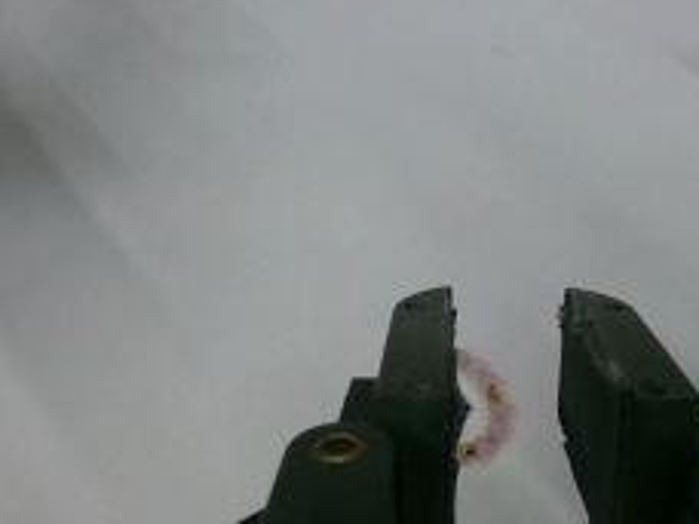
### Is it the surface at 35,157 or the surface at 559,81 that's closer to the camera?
The surface at 559,81

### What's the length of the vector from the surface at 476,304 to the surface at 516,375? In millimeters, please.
Approx. 21 mm

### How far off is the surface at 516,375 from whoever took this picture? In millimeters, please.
Approx. 153 mm

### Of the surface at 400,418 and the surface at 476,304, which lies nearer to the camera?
The surface at 400,418

